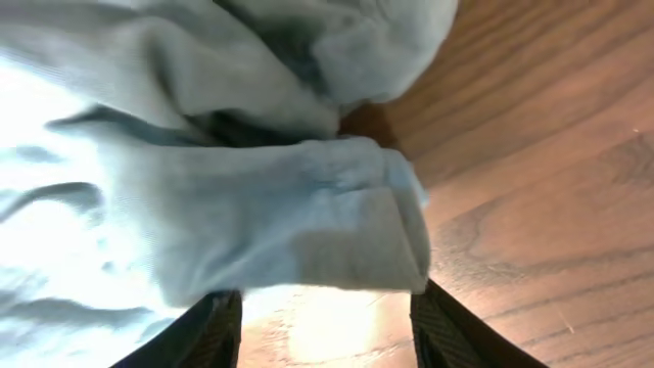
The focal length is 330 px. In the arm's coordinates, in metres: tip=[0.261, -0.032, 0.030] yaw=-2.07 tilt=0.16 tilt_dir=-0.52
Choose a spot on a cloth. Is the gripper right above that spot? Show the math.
Cloth: at (189, 190)
Spot straight below the gripper: (323, 239)
Gap right in the image ≈ -0.035 m
Gap up in the image ≈ 0.033 m
Image right, in the arm's axes = (cos(yaw), sin(yaw)) = (cos(-2.07), sin(-2.07)) = (-0.479, -0.878)
Image up, in the arm's axes = (-sin(yaw), cos(yaw)) = (0.878, -0.479)
Move = gap right × image right + gap up × image up = -0.035 × (-0.479, -0.878) + 0.033 × (0.878, -0.479) = (0.046, 0.015) m
Target = tip + move = (0.261, -0.032) + (0.046, 0.015) = (0.307, -0.017) m
Distance to move = √(0.046² + 0.015²) = 0.048 m
Lined up (within 0.02 m)? 0.048 ≥ 0.02, so no
